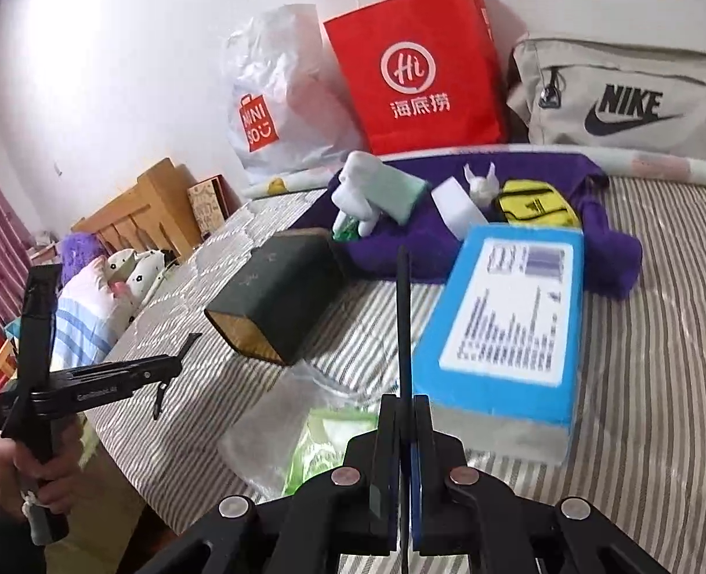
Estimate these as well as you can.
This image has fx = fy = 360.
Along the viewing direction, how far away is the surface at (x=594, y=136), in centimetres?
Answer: It's roughly 35.5 centimetres from the lens.
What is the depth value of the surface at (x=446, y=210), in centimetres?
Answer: Around 29.5 centimetres.
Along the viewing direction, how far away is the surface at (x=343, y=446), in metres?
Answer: It's roughly 0.202 metres from the lens.
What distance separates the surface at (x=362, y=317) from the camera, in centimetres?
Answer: Its depth is about 31.9 centimetres.
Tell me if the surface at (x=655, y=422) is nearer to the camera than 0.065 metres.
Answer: No
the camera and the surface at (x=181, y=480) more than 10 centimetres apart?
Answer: Yes
